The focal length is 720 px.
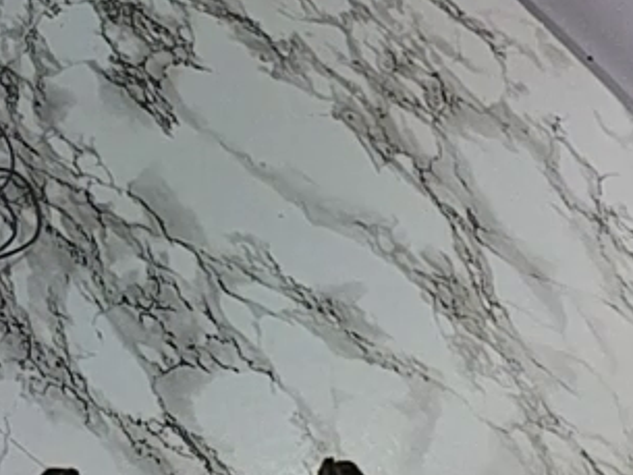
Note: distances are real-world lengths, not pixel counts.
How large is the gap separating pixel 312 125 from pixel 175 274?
13.0 centimetres

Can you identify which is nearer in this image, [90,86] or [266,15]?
[90,86]

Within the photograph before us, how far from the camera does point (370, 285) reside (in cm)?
36.6

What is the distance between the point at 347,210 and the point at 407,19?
183mm

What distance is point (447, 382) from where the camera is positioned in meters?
0.345

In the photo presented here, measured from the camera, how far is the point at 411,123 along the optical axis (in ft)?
1.428

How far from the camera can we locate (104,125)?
1.249 ft

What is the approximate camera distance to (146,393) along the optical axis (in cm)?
30.6

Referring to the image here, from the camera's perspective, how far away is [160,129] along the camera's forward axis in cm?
38.7

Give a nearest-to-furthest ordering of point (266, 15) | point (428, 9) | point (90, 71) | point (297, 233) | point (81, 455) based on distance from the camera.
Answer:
1. point (81, 455)
2. point (297, 233)
3. point (90, 71)
4. point (266, 15)
5. point (428, 9)

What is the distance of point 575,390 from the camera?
35.9 centimetres

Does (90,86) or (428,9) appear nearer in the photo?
(90,86)

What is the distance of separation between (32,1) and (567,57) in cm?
39.2

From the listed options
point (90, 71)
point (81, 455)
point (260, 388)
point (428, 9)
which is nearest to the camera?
point (81, 455)

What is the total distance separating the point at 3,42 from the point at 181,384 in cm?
24.2

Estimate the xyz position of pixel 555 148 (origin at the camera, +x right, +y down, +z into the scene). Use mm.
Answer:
(159, -55, 456)

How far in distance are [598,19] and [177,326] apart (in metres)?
0.407

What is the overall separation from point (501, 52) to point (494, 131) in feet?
0.269

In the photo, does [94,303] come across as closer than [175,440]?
No

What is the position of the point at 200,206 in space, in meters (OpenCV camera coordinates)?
(-0.060, -0.016, 0.366)

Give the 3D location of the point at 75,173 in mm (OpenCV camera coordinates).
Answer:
(-126, -33, 359)

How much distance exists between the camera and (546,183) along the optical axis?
0.435 m

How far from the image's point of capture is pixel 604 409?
356 mm
